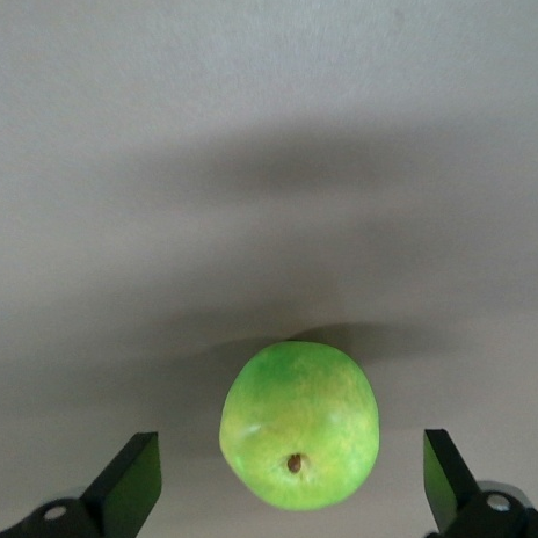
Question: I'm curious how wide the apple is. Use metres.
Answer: Roughly 0.080 metres.

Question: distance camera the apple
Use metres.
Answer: Roughly 0.208 metres.

